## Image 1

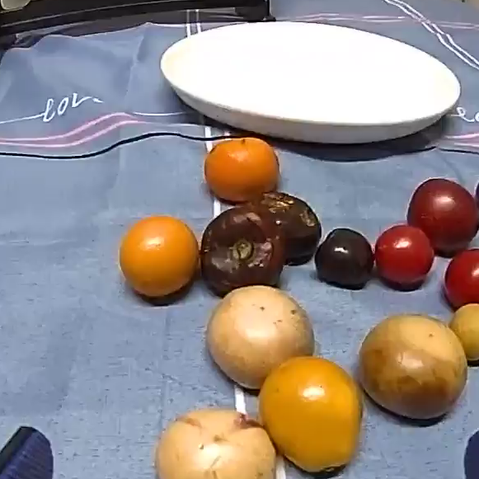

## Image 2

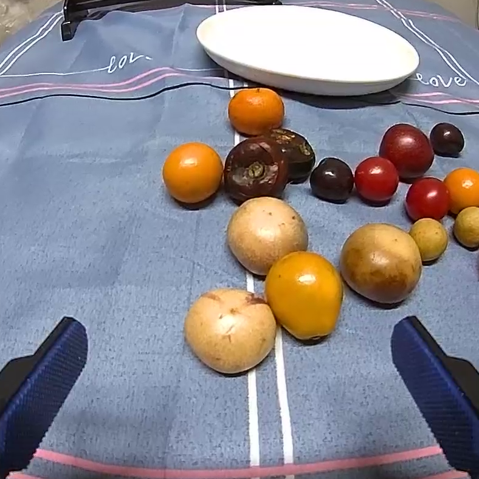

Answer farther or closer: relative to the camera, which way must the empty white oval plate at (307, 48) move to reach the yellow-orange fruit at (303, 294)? closer
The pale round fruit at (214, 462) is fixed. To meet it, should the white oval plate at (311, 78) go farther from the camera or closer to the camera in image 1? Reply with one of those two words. closer
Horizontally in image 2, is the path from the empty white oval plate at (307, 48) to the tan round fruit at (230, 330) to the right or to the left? left
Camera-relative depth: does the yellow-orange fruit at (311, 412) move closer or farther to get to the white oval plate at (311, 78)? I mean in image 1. farther
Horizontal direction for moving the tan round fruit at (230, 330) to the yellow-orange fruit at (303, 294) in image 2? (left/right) right
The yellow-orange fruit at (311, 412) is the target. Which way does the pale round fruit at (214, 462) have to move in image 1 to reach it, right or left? right
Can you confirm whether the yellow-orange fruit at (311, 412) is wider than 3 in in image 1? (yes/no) no
